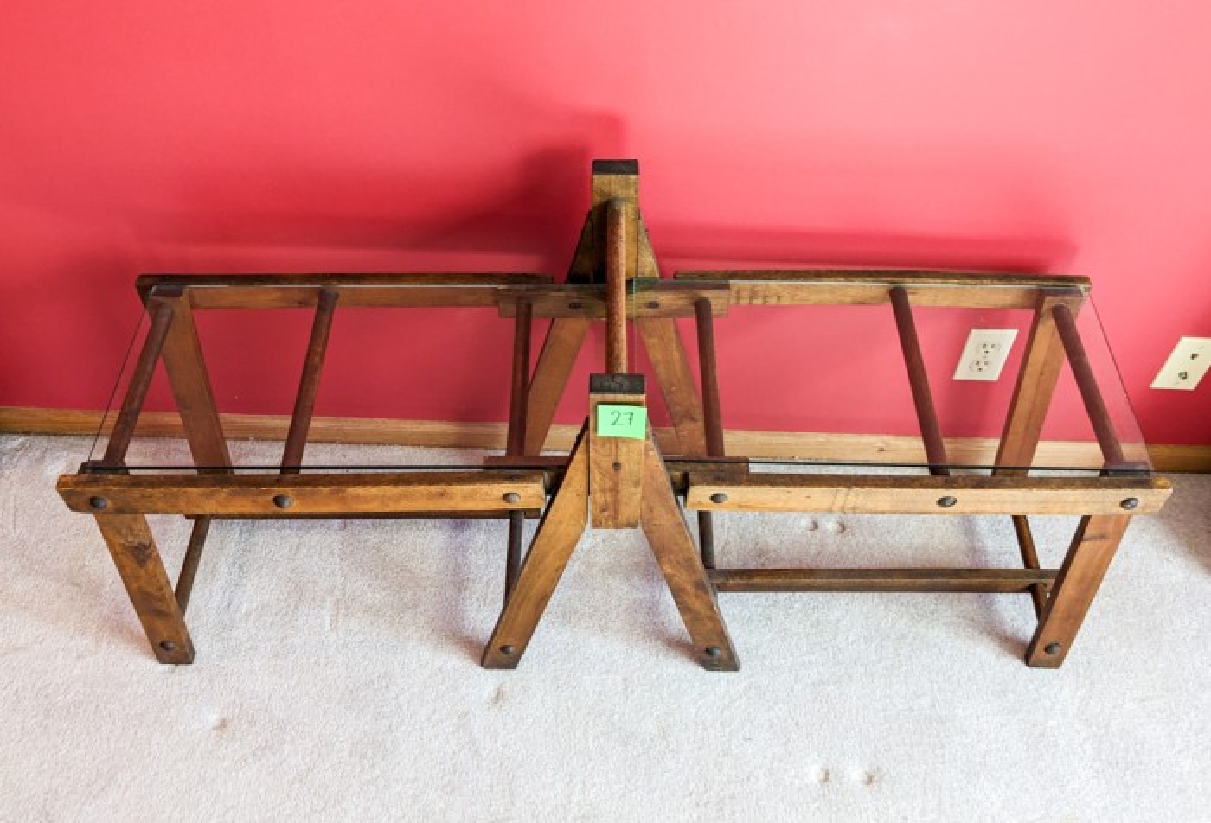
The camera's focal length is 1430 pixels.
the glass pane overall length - 1.20 m
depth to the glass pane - 1.68 m
